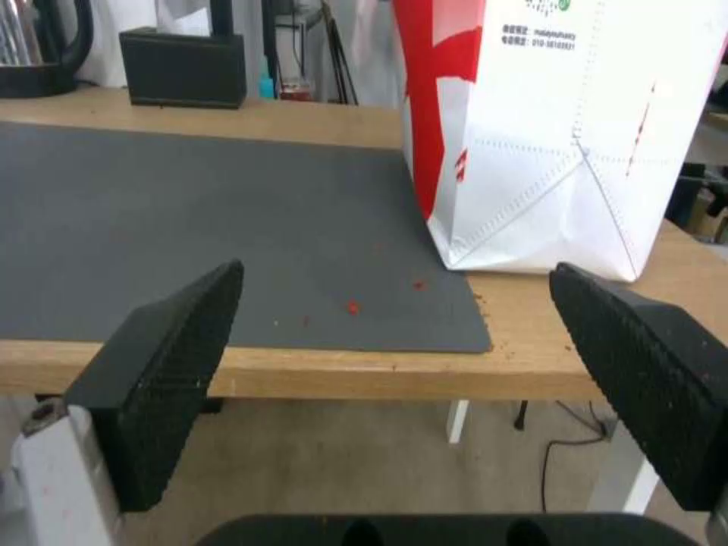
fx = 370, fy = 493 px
Range to the black tissue box located at x=181, y=68 in centimetres? Answer: 68.9 cm
what is distance of point x=233, y=488 to the camera
Measure in centimetres. Answer: 101.1 cm
Of the bag located at x=553, y=136 and point x=151, y=434, which lies nearer to the camera? Answer: point x=151, y=434
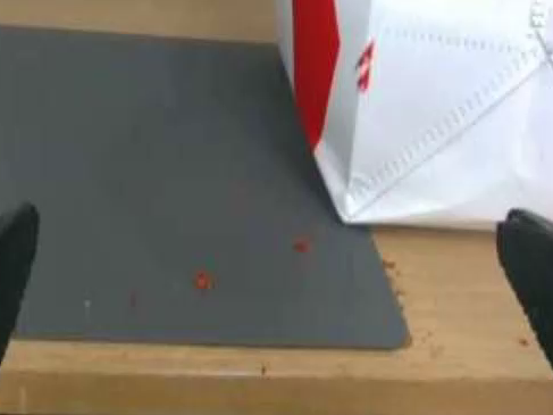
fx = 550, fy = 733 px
Range to point x=214, y=106 in centimetres? Answer: 47.9 cm
what is distance of point x=134, y=391 to the camera
Measure in centimetres. Answer: 24.5 cm
Of point x=452, y=231 and the bag located at x=469, y=44, which lies nearer to the camera? Answer: the bag located at x=469, y=44
